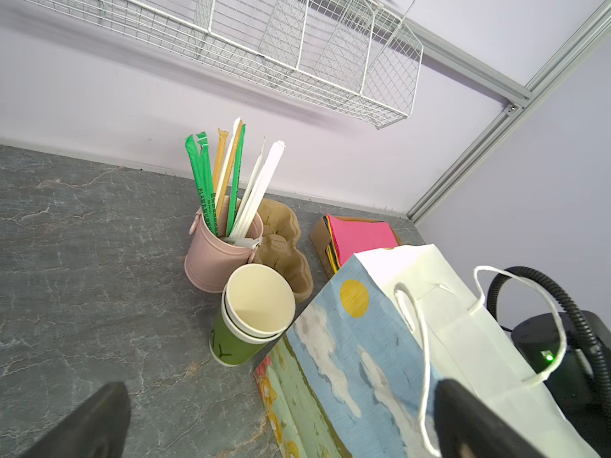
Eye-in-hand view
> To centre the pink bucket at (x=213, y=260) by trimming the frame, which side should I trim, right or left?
right
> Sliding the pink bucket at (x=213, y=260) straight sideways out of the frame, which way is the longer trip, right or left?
right
